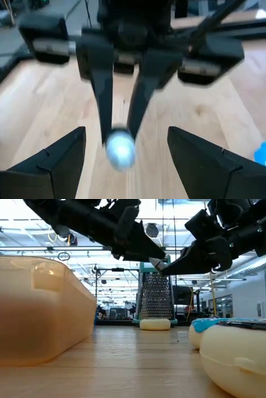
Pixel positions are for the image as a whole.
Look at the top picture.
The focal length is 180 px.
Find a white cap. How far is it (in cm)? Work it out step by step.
Pixel: (119, 149)
Edge pixels: (106, 150), (134, 150)
Apparent span = 134 - 106 = 28 px
Real span ≈ 1.7 cm
Depth = focal length * real span / apparent span = 180 * 1.7 / 28 = 10.9 cm
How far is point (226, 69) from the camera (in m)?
0.16
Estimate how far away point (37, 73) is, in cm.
47.8
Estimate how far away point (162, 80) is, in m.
0.16
